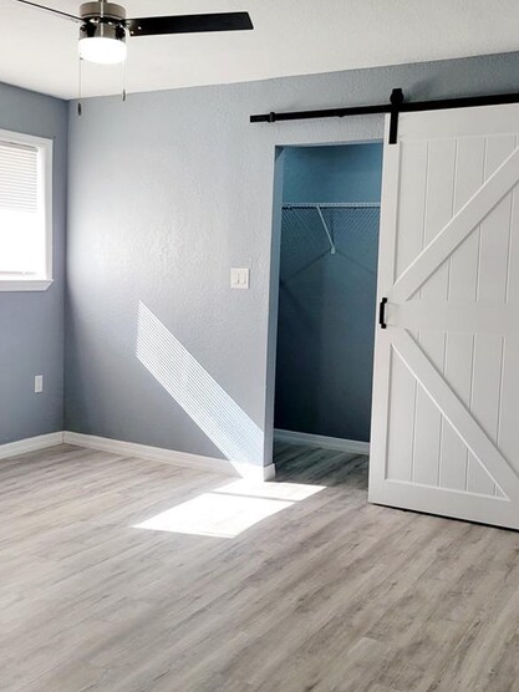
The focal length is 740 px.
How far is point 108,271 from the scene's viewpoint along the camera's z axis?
206 inches

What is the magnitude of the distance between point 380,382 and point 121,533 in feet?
5.40

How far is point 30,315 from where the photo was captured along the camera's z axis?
5.13 meters

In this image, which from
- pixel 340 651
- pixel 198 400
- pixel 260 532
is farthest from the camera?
pixel 198 400

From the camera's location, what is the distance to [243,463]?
4775mm

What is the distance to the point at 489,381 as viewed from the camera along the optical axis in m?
3.90

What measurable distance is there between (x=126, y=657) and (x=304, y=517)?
1704 millimetres

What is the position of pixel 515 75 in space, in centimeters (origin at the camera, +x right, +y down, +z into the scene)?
(130, -137, 380)

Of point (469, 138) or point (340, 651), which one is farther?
point (469, 138)

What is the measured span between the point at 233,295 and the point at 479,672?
2.80 meters

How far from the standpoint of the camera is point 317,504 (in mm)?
4270

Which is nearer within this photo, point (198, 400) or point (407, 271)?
point (407, 271)

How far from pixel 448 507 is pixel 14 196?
342 centimetres

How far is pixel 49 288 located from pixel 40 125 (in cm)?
114

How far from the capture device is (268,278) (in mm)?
4611

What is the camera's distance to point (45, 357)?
5292mm

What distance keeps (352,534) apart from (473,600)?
83 cm

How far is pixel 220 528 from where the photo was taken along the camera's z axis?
3812 mm

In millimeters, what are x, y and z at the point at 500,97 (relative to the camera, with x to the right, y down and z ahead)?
(1212, -1249, 3763)

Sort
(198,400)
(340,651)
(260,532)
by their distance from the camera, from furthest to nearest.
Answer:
(198,400), (260,532), (340,651)

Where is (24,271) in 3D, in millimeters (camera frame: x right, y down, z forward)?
(-1642, -517, 5087)

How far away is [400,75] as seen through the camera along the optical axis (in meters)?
4.09
